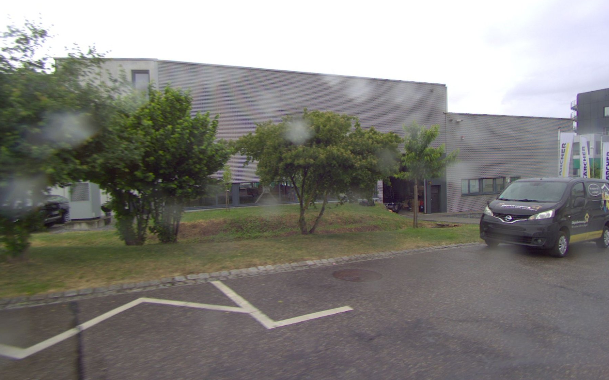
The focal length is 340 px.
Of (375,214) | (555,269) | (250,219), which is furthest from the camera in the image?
(375,214)

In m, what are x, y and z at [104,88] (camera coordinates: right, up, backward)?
(-3.34, 1.63, -5.62)

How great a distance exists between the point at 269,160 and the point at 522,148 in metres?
29.4

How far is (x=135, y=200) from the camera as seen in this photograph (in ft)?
27.9

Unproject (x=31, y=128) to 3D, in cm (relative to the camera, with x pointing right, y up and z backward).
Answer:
(-415, 90, -511)

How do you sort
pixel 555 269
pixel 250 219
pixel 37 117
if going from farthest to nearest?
1. pixel 250 219
2. pixel 555 269
3. pixel 37 117

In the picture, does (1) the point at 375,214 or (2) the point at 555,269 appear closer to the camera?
(2) the point at 555,269

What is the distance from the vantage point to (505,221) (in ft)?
25.9

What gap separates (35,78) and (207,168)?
13.2 ft

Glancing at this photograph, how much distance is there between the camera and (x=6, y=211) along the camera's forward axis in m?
5.41

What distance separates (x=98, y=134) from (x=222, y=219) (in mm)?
9151

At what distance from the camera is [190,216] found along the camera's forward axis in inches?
588

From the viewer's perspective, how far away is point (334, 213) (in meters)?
16.8

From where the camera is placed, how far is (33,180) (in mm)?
5148

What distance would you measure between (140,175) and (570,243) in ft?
36.2

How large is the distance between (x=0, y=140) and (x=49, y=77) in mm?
1063

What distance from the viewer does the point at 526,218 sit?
25.1 ft

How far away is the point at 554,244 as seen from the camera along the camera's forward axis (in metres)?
7.58

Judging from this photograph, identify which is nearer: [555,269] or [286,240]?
[555,269]

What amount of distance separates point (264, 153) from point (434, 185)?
68.2 ft

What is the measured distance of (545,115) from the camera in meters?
30.5

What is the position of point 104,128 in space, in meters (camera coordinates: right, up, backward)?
(-3.50, 1.03, -5.86)
